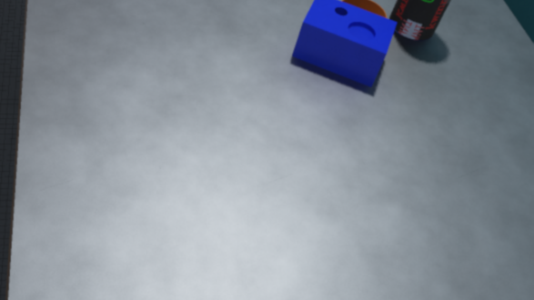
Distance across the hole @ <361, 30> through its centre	2.8cm
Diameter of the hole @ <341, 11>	1.4cm
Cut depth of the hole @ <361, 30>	0.5cm
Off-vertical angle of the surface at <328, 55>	0 deg
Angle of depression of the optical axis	48 deg
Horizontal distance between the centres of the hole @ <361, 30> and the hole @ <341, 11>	3.3cm
